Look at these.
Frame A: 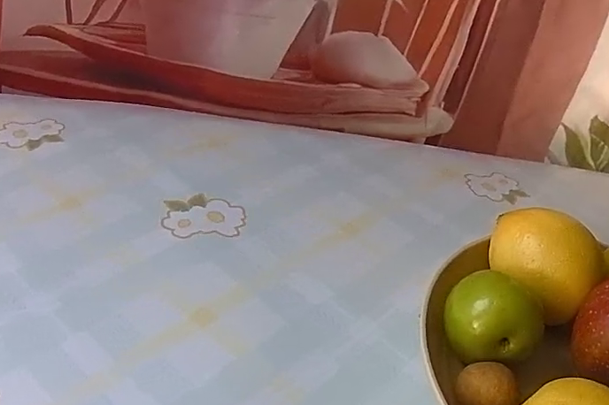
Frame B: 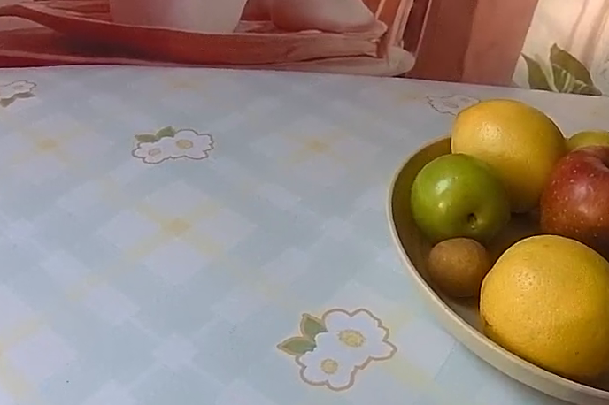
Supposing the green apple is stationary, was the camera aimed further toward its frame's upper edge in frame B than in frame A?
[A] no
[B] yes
A

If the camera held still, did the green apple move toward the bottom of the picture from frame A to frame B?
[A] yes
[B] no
B

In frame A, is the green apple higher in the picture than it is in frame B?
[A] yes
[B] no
B

